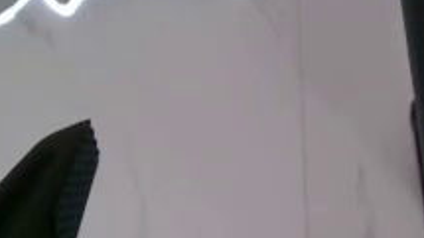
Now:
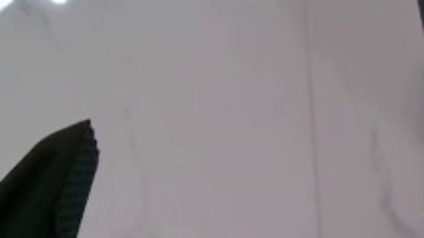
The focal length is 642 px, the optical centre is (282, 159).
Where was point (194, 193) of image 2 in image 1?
[190, 218]
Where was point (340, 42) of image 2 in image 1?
[332, 80]
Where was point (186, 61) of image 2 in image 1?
[185, 89]
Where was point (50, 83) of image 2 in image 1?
[52, 102]
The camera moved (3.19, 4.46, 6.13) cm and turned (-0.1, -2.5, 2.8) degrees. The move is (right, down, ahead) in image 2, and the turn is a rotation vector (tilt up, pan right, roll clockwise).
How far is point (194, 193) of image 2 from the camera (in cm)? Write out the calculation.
Match in image 1: (190, 218)
Lens distortion: small
With the camera's turn undone = (190, 218) rotated by (0.1, 2.5, -2.8) degrees = (221, 220)
Disparity in x = 221 − 194 = 27 px
Pixels from centre = 221 − 282 = -61 px
Depth = (focal length × move right − pixels from centre × move ahead) ÷ disparity = (642 × 3.19 − (-61) × 6.13) ÷ 27 = (2047.98 − (-373.93)) ÷ 27 = 2421.91 ÷ 27 = 89.7 cm
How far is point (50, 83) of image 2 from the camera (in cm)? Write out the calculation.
Match in image 1: (52, 102)
Lens distortion: small
With the camera's turn undone = (52, 102) rotated by (0.1, 2.5, -2.8) degrees = (81, 112)
Disparity in x = 81 − 50 = 31 px
Pixels from centre = 81 − 282 = -201 px
Depth = (focal length × move right − pixels from centre × move ahead) ÷ disparity = (642 × 3.19 − (-201) × 6.13) ÷ 31 = (2047.98 − (-1232.13)) ÷ 31 = 3280.11 ÷ 31 = 105.8 cm
